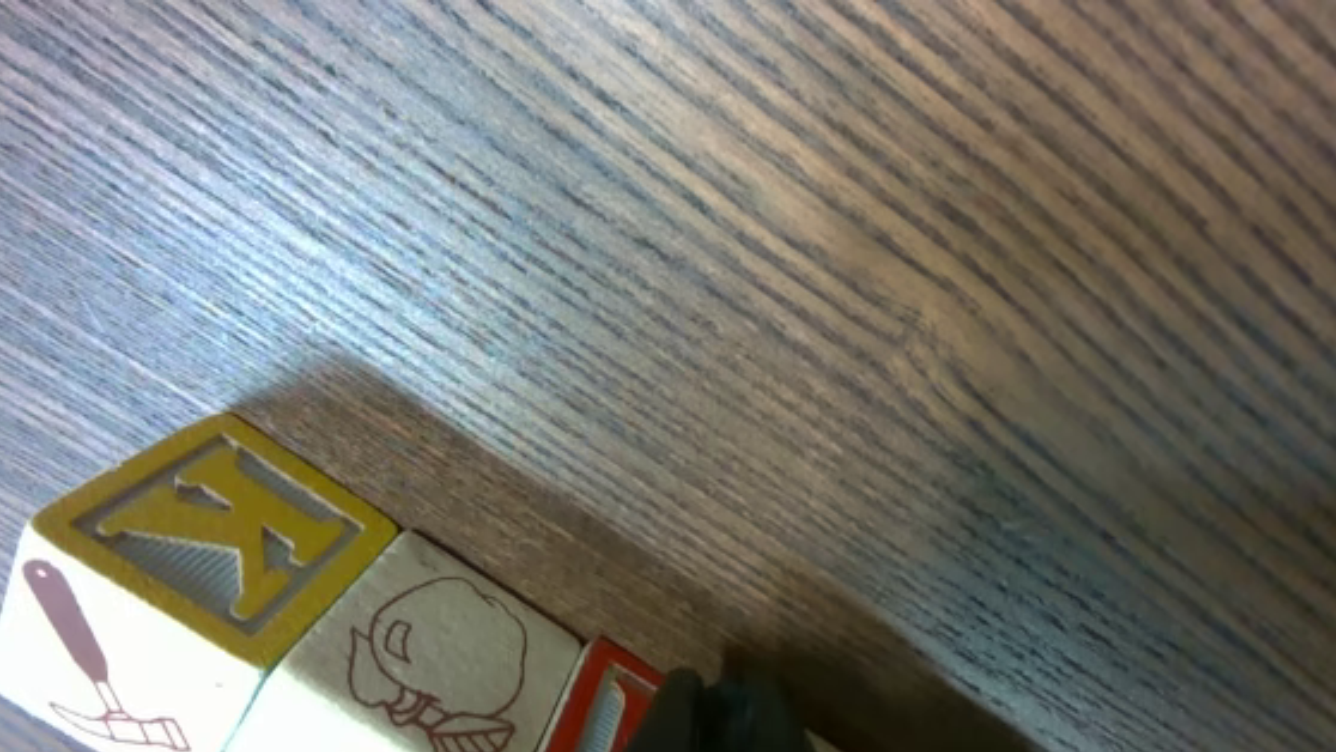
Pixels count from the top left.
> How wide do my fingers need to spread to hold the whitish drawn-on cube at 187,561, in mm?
The whitish drawn-on cube at 187,561 measures 30 mm across.
